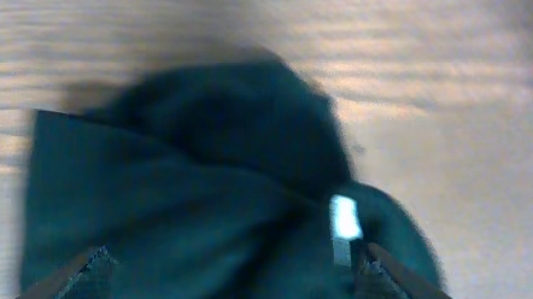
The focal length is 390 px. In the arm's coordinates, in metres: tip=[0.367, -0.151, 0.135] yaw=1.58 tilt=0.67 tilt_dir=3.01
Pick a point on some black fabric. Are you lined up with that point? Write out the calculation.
Black fabric: pixel (187, 177)
Where the gripper would land if lowered vertically: (197, 231)
Error right in the picture: about -0.007 m
Error up in the picture: about 0.031 m
Picture right, in the arm's axes = (cos(yaw), sin(yaw)) = (cos(1.58), sin(1.58)) = (-0.009, 1.000)
Picture up, in the arm's axes = (-sin(yaw), cos(yaw)) = (-1.000, -0.009)
Move = error right * picture right + error up * picture up = -0.007 * (-0.009, 1.000) + 0.031 * (-1.000, -0.009) = (-0.031, -0.007) m
New position = tip + move = (0.367, -0.151) + (-0.031, -0.007) = (0.336, -0.158) m
Length of the move = sqrt((-0.031)^2 + (-0.007)^2) = 0.032 m
Lined up (within 0.02 m)? 0.032 >= 0.02, so no
